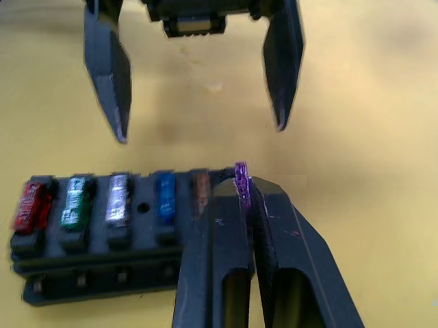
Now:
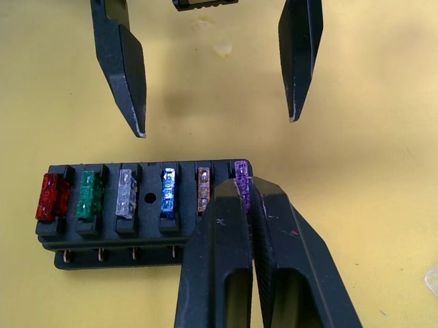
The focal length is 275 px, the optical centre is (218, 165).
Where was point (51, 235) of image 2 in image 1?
[28, 250]
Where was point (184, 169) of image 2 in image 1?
[179, 179]
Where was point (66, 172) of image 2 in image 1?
[50, 181]
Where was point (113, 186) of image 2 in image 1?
[102, 199]
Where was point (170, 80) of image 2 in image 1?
[163, 111]
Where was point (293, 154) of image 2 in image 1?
[285, 178]
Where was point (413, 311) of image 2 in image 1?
out of view
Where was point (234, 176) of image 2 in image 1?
on the gripper
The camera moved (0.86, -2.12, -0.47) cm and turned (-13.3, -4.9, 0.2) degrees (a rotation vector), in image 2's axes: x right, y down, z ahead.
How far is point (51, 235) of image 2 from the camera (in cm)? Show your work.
In image 1: (28, 250)
Lens distortion: small
With the camera's turn undone = (28, 250) rotated by (13.3, 4.9, -0.2) degrees = (68, 182)
Disparity in y = 182 - 235 = -53 px
Pixels from centre = 182 - 165 = 17 px
Depth = (focal length * move down - pixels from centre * move ahead) / disparity = (275 * (-2.12) - 17 * (-0.47)) / (-53) = (-583 - (-7.99)) / (-53) = -575.01 / (-53) = 10.8 cm
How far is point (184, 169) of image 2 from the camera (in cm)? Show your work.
In image 1: (179, 179)
Lens distortion: small
With the camera's turn undone = (179, 179) rotated by (13.3, 4.9, -0.2) degrees = (202, 115)
Disparity in y = 115 - 169 = -54 px
Pixels from centre = 115 - 165 = -50 px
Depth = (focal length * move down - pixels from centre * move ahead) / disparity = (275 * (-2.12) - (-50) * (-0.47)) / (-54) = (-583 - 23.5) / (-54) = -606.5 / (-54) = 11.2 cm
